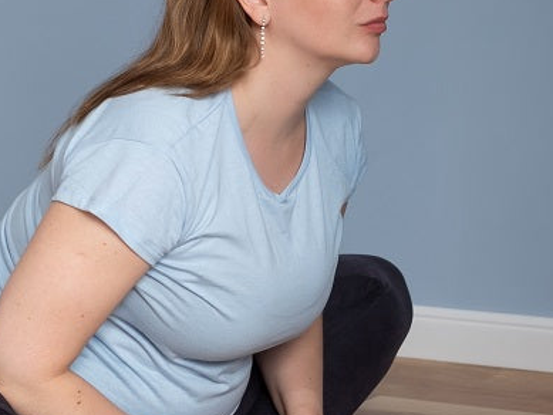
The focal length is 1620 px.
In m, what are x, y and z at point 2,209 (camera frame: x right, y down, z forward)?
(-0.62, 0.01, 3.71)

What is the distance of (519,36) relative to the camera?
10.2ft

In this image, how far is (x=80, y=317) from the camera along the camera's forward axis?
183cm

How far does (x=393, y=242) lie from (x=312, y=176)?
1.24 metres

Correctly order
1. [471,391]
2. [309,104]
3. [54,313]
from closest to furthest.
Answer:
1. [54,313]
2. [309,104]
3. [471,391]

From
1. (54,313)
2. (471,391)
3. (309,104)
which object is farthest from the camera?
(471,391)

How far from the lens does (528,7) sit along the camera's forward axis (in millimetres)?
3085

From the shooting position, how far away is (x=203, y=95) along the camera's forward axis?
193 cm

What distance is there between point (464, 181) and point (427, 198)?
0.09 meters

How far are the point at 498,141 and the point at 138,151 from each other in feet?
4.65

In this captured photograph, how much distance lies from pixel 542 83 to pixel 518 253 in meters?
0.34

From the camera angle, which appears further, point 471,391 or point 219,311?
point 471,391

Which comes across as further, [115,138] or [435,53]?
[435,53]

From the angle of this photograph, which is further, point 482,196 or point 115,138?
point 482,196

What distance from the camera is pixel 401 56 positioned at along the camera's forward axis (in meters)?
3.20

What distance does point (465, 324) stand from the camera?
3205mm

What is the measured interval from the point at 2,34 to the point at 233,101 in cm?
180

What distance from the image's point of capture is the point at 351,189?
86.0 inches

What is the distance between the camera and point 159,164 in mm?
1851

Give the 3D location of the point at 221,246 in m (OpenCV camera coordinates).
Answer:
(-0.06, 0.05, 1.91)

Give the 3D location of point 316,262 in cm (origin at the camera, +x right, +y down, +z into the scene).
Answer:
(5, 7, 202)

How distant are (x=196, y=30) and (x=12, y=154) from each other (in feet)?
5.74

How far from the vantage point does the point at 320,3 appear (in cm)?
194
